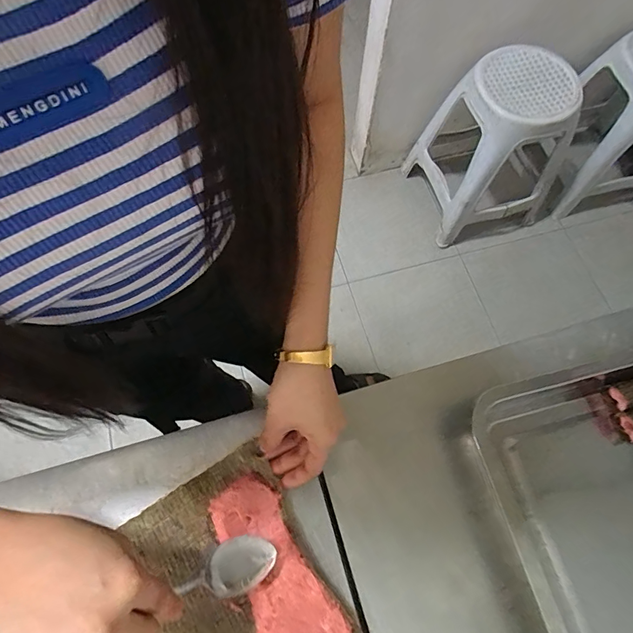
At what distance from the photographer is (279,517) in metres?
0.379

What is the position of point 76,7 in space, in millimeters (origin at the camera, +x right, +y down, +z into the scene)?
(-82, -105, 142)

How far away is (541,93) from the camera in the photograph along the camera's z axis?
3.368 feet

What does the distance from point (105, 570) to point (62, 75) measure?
0.251m

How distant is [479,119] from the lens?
108.7cm

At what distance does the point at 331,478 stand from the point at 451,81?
1242 mm

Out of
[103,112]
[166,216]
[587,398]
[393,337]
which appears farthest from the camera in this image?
[393,337]

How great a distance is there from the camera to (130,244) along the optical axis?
0.654 feet

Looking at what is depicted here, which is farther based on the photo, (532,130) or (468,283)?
(468,283)

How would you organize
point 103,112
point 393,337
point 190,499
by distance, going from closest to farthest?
point 103,112, point 190,499, point 393,337

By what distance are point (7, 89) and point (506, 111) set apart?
44.93 inches

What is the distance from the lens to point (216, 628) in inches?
14.05

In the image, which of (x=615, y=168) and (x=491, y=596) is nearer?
(x=491, y=596)

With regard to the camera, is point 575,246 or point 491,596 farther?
point 575,246

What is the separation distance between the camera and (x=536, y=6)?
110.7cm

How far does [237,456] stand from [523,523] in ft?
0.923

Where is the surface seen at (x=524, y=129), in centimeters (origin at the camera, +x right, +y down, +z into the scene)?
(50.2, -45.3, 101.1)

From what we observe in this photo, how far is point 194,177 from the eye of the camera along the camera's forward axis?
189 mm

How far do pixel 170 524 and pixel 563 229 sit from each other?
1490 mm

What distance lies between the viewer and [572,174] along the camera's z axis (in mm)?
1374

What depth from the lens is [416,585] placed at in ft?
1.247

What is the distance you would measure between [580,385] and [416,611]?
28.4 cm

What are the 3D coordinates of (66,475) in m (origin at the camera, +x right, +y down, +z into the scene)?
(-0.240, 0.152, 0.401)
